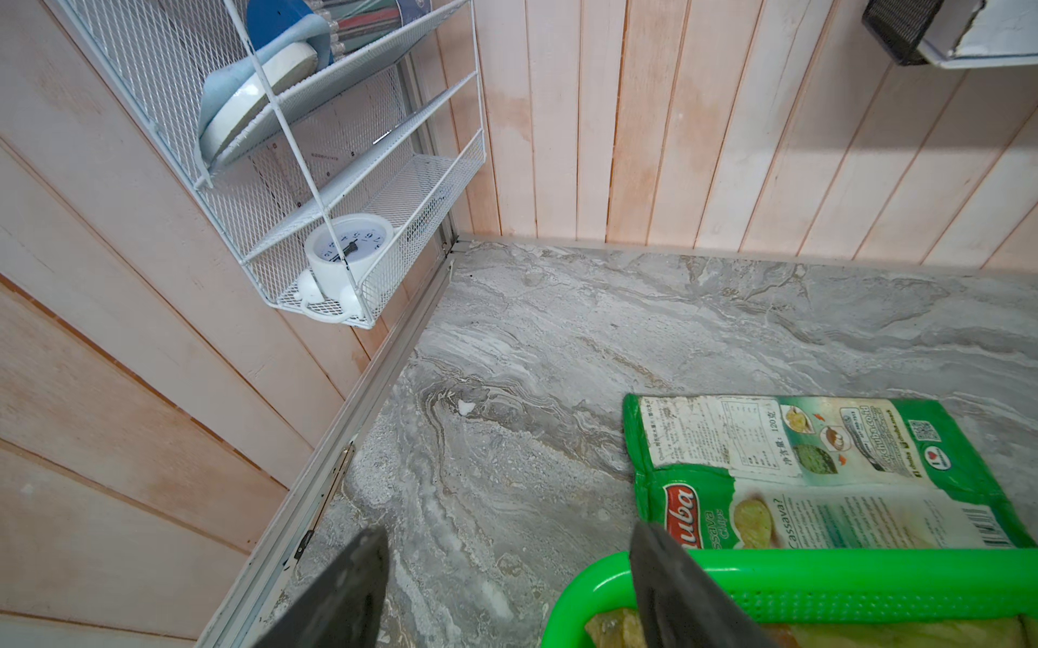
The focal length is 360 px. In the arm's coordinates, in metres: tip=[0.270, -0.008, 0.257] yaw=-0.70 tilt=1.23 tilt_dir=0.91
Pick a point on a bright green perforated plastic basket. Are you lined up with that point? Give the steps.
Bright green perforated plastic basket: at (791, 586)
Where the gripper would land, going straight down: (540, 622)
Offset right in the picture ~ 0.144 m
Offset up in the picture ~ 0.014 m
Picture right, in the arm's axes = (cos(yaw), sin(yaw)) = (cos(-0.70), sin(-0.70)) = (0.765, -0.644)
Picture up, in the arm's axes = (-sin(yaw), cos(yaw)) = (0.644, 0.765)
Move = offset right * picture right + offset up * picture up = 0.144 * (0.765, -0.644) + 0.014 * (0.644, 0.765) = (0.119, -0.082) m
Target = tip + move = (0.270, -0.008) + (0.119, -0.082) = (0.389, -0.090) m
Distance to move = sqrt(0.119**2 + (-0.082)**2) = 0.145 m
Lined up (within 0.02 m)? 0.145 >= 0.02, so no
